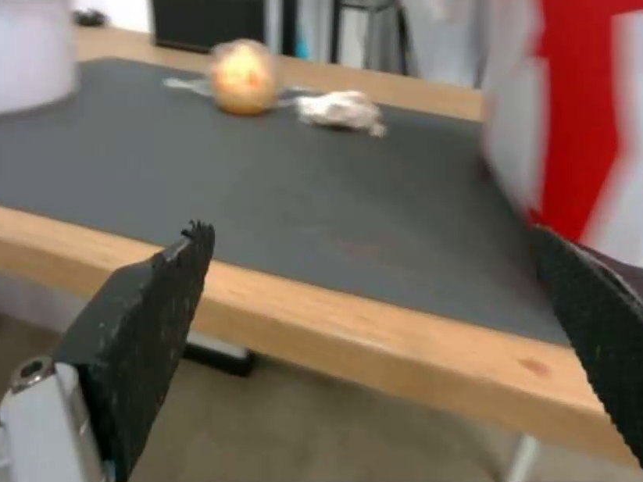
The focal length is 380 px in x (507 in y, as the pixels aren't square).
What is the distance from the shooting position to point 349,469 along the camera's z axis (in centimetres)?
106.7

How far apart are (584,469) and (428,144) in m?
1.06

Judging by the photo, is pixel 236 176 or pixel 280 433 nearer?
pixel 236 176

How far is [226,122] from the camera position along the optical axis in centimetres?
44.5

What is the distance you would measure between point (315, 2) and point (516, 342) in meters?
1.31

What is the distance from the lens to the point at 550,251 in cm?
11.0

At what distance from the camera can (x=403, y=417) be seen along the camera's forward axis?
3.920 ft

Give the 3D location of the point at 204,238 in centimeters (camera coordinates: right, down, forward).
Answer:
(-3.7, -0.1, 12.3)

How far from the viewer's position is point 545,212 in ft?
0.74

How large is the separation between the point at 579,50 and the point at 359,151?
0.783ft

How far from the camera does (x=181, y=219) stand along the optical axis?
0.914ft

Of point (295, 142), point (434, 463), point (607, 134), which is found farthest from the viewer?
point (434, 463)

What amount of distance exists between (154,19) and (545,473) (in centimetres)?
130.5

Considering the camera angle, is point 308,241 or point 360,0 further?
point 360,0

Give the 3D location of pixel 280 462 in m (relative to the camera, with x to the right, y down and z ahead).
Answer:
(-0.113, 0.462, 1.070)

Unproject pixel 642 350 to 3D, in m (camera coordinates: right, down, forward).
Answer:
(0.067, 0.017, 0.075)

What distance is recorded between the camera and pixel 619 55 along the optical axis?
0.17 meters

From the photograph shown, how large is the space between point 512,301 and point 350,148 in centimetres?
22.8

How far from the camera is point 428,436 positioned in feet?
3.78

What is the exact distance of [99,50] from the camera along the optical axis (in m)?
0.73

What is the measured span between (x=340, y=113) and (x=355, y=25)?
1464 millimetres

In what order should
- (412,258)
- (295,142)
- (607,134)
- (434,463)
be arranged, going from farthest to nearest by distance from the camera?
1. (434,463)
2. (295,142)
3. (412,258)
4. (607,134)

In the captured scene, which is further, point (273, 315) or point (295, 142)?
point (295, 142)
